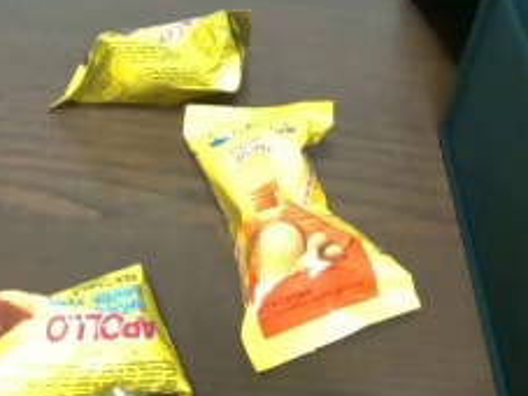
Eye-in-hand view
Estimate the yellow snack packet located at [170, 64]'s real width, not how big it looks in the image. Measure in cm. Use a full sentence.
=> In reality, the yellow snack packet located at [170, 64] is 3.6 centimetres wide.
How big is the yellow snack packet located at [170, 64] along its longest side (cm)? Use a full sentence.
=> In real life, the yellow snack packet located at [170, 64] is about 8.5 centimetres long.
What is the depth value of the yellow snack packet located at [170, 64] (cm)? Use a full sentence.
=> The photo places the yellow snack packet located at [170, 64] at a depth of 35.8 centimetres.
